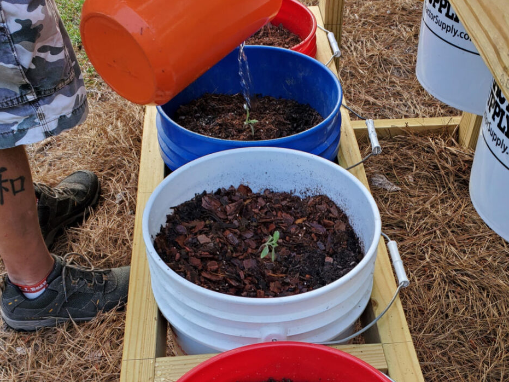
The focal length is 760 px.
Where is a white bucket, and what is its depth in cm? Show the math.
Position in the image: (273, 313)
Edges: (156, 300), (374, 205)
Size in the image = √((374 - 156)² + (300 - 205)²) = 238 px
Real size ≈ 30.9 cm
Depth = focal length × real size / size in the image = 760 × 30.9 / 238 = 98.7 cm
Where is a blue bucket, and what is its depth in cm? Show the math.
Position in the image: (268, 84)
Edges: (156, 125), (340, 87)
Size in the image = √((340 - 156)² + (125 - 87)²) = 188 px
Real size ≈ 32.4 cm
Depth = focal length × real size / size in the image = 760 × 32.4 / 188 = 131.0 cm
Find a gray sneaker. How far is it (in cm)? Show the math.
Position in the image: (64, 297)
Edges: (0, 312), (127, 281)
Size in the image = √((127 - 0)² + (312 - 281)²) = 131 px
Real size ≈ 24.3 cm
Depth = focal length × real size / size in the image = 760 × 24.3 / 131 = 141.0 cm
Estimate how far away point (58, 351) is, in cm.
139.9
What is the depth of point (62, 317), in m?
1.426
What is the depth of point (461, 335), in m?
1.404
